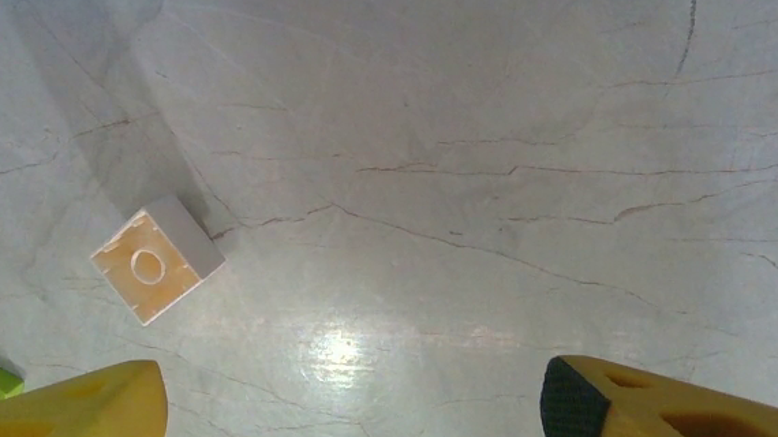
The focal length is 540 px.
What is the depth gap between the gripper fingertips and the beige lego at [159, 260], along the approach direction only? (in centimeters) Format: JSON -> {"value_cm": 8.4}
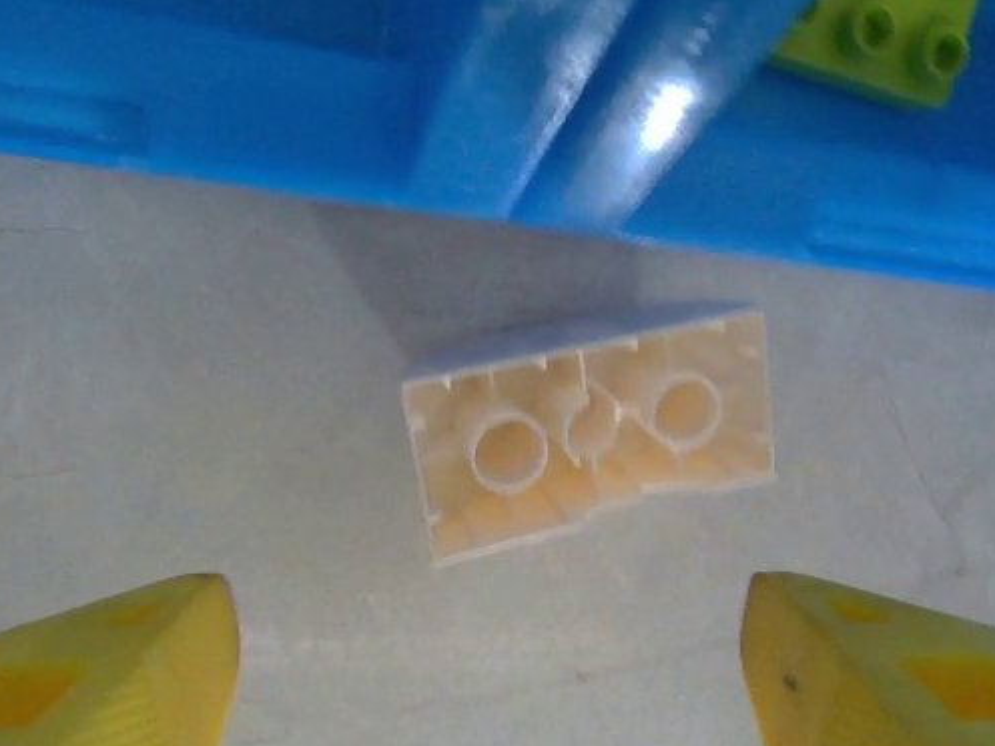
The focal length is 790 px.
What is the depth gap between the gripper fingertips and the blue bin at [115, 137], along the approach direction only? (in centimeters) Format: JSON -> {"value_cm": 1.1}
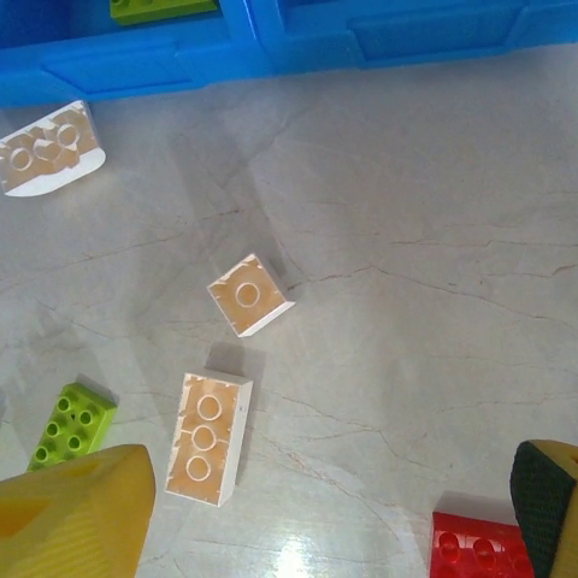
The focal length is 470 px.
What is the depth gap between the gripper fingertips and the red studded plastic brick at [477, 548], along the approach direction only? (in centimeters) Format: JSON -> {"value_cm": 7.7}
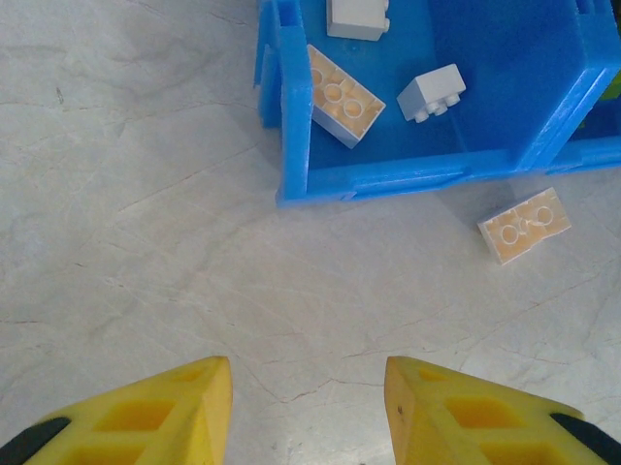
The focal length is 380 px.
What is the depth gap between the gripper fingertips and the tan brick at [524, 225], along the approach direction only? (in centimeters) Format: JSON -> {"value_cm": 17.2}
